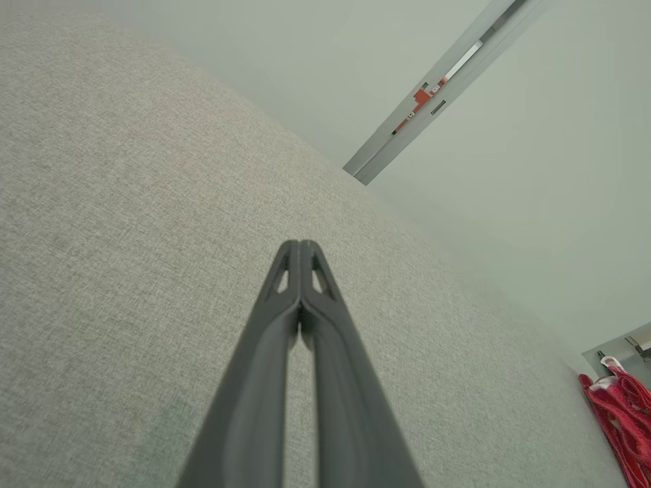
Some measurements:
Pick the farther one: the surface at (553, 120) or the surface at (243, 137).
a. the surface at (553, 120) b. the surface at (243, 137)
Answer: a
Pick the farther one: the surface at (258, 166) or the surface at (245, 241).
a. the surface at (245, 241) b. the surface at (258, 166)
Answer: b
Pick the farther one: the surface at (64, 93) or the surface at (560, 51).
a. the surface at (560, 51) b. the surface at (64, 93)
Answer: a
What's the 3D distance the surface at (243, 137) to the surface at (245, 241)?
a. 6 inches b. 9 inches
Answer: a
